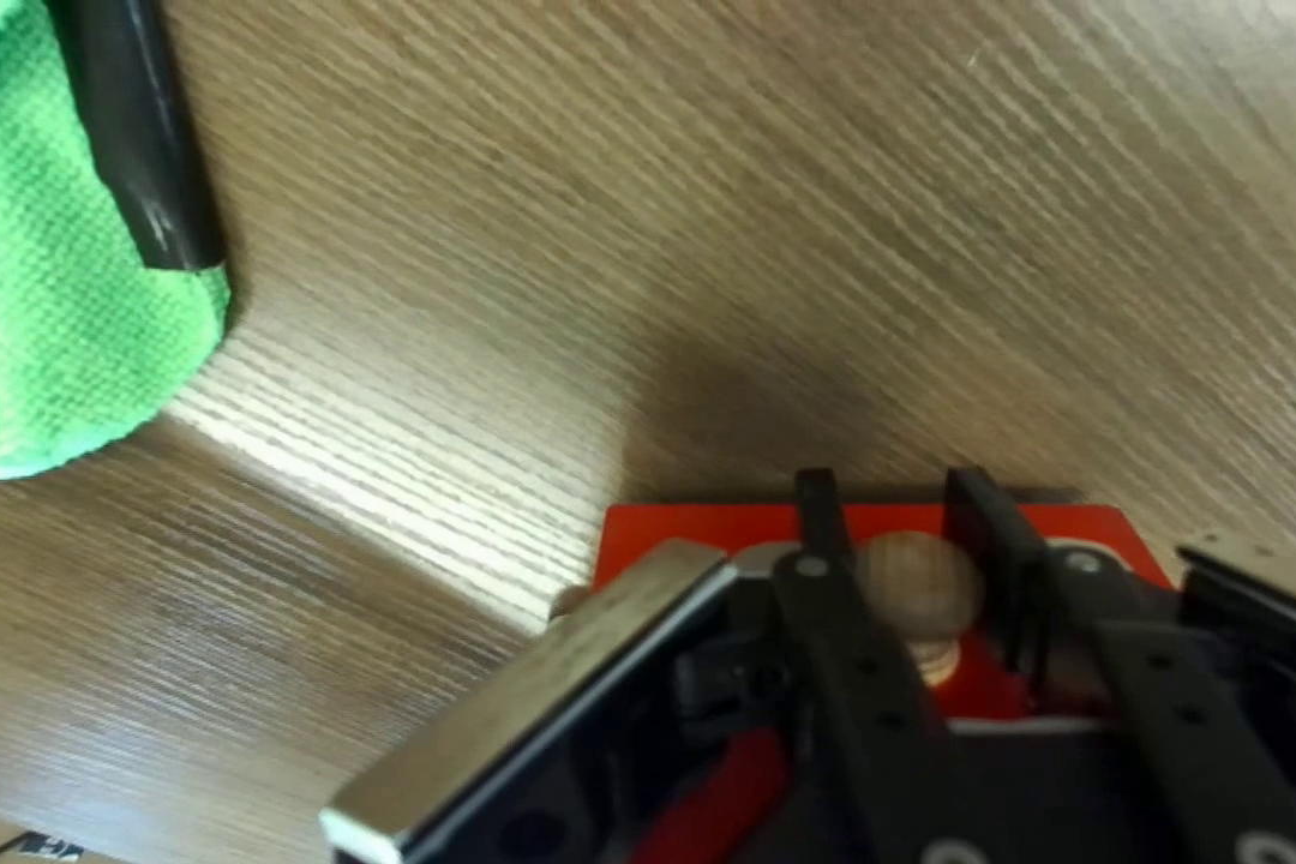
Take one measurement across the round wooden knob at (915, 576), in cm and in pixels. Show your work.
True size ≈ 2.1 cm
Opposite edges: (883, 534), (960, 636)
Size in pixels = √((960 - 883)² + (636 - 534)²) = 128 px
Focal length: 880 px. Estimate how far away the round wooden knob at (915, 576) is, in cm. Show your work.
Distance = focal length · true size / size in pixels = 880 · 2.1 / 128 = 14.4 cm
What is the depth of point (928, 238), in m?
0.177
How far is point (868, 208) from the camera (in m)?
0.173
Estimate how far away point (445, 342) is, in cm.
18.8
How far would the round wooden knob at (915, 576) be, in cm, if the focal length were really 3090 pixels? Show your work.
Distance = focal length · true size / size in pixels = 3090 · 2.1 / 128 = 50.7 cm
